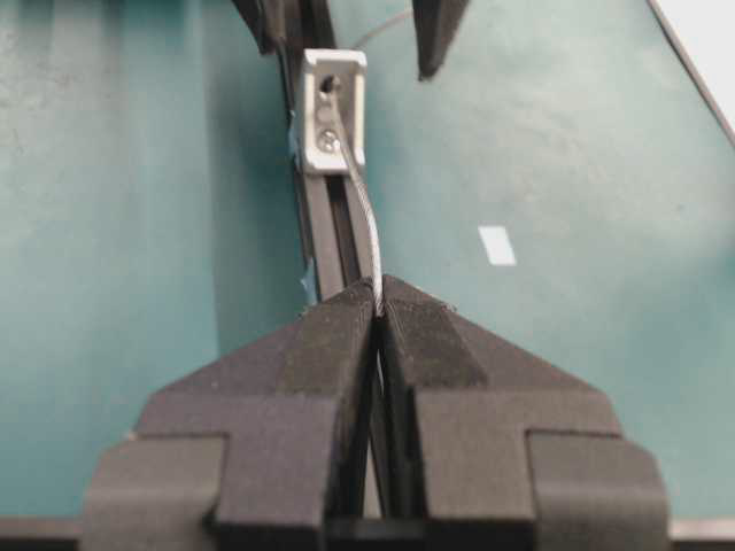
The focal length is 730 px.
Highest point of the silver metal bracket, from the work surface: 0.063 meters
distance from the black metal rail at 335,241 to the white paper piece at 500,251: 0.083 meters
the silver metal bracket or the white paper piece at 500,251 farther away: the white paper piece
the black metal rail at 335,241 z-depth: 0.222 meters
